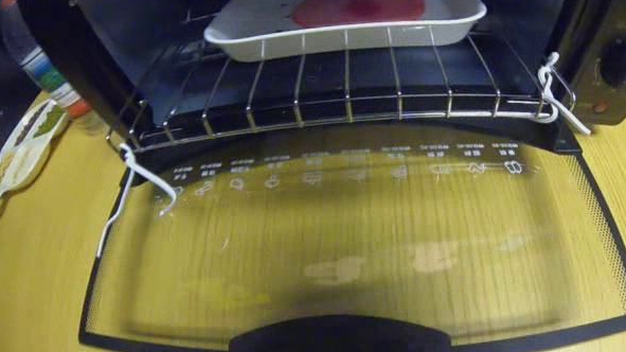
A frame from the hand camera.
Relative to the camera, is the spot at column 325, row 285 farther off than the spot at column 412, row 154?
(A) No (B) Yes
(A) No

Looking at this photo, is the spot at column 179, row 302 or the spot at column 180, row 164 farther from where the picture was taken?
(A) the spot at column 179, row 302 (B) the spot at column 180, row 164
(B) the spot at column 180, row 164

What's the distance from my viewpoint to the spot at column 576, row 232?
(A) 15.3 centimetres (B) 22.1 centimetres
(A) 15.3 centimetres

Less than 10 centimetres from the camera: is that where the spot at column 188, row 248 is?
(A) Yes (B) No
(B) No

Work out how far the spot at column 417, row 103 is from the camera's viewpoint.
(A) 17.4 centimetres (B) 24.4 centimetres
(A) 17.4 centimetres

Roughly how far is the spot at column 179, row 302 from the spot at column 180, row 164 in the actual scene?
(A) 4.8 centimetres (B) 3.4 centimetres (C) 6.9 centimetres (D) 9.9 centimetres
(D) 9.9 centimetres

